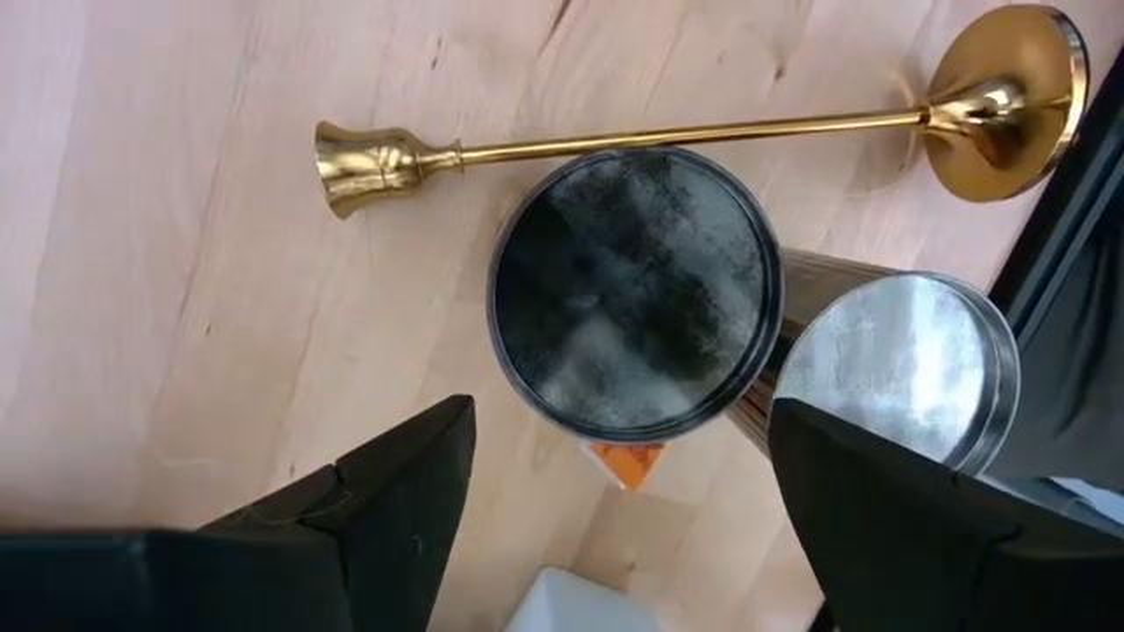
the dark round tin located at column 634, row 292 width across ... 7.8 cm.
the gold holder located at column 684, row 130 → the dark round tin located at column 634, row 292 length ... 8.5 cm.
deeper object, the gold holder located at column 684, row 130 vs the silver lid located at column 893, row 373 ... The gold holder.
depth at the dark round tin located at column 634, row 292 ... 14.9 cm.
